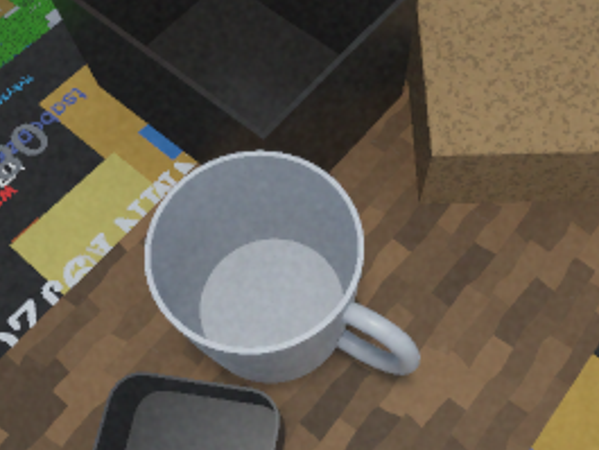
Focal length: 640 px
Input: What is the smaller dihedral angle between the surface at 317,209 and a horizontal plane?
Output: about 87°
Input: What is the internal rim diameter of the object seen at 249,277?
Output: about 9 cm
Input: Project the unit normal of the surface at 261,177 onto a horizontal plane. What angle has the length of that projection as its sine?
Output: about 87°
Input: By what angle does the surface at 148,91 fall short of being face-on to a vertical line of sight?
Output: about 90°
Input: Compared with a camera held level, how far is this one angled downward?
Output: about 65°
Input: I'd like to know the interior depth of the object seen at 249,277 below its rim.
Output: about 8 cm
